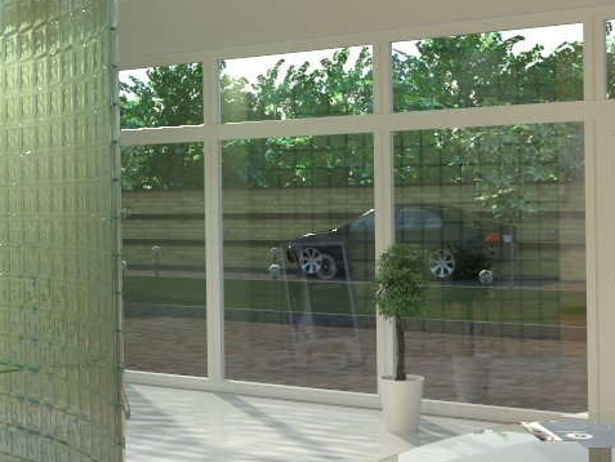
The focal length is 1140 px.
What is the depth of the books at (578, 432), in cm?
266.9
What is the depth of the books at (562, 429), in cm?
267.6
